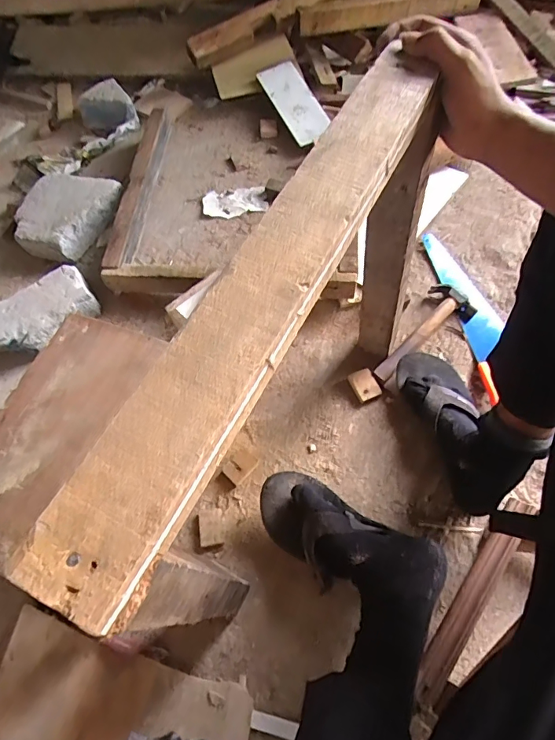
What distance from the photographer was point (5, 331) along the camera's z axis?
2.703 feet

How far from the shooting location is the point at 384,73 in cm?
37.0

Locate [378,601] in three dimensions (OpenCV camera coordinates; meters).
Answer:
(0.125, 0.287, 0.565)

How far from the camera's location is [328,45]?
1.19m

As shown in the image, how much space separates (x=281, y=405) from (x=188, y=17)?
1.28m

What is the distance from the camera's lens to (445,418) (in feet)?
2.38

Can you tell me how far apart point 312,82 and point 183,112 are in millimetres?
350

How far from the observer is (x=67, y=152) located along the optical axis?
1.09 meters

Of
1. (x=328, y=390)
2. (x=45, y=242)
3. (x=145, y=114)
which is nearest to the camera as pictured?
(x=328, y=390)

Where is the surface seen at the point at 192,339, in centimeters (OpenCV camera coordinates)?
(-4.9, -1.8, 26.2)

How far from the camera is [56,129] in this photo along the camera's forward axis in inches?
46.59

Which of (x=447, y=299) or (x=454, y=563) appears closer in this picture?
(x=454, y=563)

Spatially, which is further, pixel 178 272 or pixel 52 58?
pixel 52 58

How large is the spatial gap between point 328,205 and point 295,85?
1041 mm

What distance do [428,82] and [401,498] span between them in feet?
1.87

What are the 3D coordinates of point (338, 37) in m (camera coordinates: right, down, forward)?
(0.160, -0.874, 1.173)

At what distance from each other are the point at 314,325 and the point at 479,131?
0.50 metres

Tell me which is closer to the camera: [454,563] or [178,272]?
[454,563]

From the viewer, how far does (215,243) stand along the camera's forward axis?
98.5 centimetres

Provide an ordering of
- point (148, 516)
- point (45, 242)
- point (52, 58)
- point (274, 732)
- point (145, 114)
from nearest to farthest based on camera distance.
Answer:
1. point (148, 516)
2. point (274, 732)
3. point (45, 242)
4. point (145, 114)
5. point (52, 58)

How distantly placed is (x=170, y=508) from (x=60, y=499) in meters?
0.05

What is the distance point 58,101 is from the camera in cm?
127.6

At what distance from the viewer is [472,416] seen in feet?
2.35
